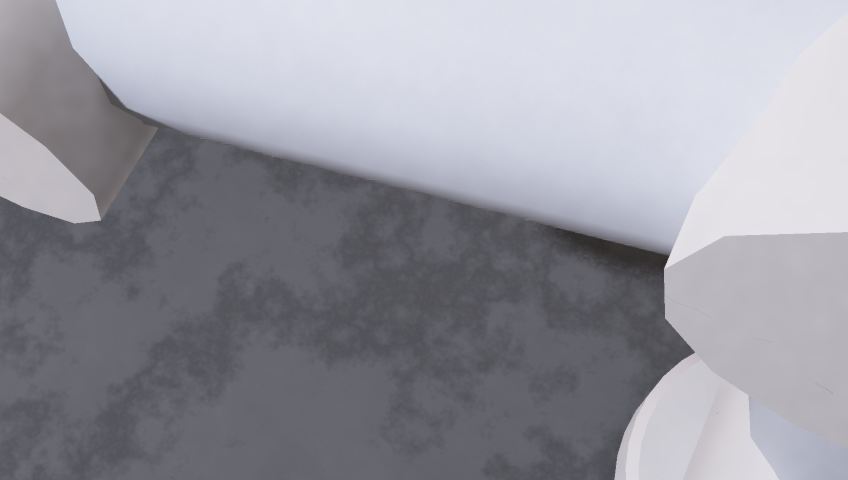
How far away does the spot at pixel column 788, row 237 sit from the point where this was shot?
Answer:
5.3in
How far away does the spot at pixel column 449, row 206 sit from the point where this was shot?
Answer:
18.8in
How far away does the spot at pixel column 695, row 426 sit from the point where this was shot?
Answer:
16.1in
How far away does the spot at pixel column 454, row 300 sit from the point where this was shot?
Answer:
18.2in
